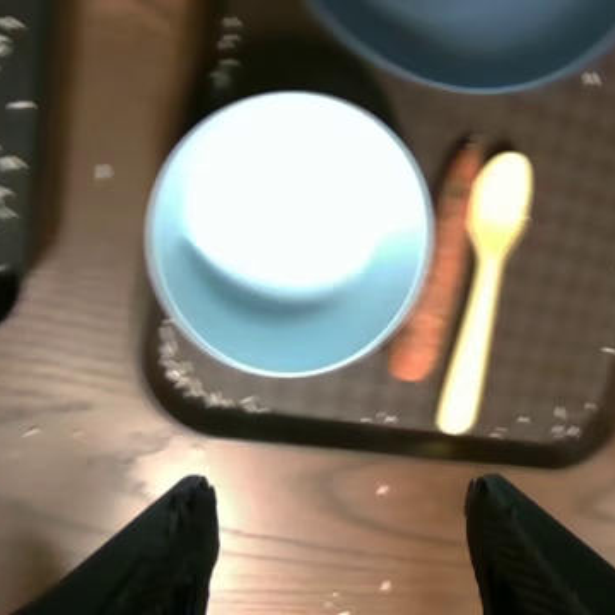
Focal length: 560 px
> Would a 2 inches slot accommodate the light-blue bowl near (289, 279) widthwise?
No
